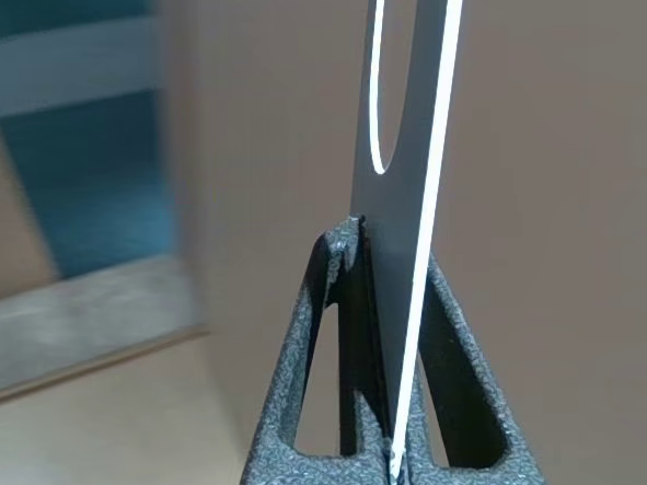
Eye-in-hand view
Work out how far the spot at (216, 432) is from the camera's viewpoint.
118.7 cm
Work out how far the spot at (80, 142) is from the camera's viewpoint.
182.9 cm
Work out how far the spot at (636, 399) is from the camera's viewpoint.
29.7 cm
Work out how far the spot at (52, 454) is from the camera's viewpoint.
112.9 cm
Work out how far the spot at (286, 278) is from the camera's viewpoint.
74.3 cm
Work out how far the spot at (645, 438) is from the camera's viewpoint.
29.7 cm
